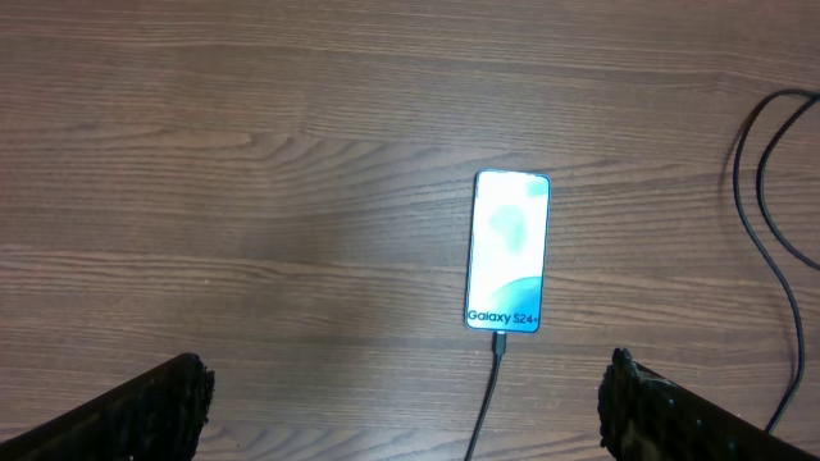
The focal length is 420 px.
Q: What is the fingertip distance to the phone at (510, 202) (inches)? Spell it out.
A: thirteen inches
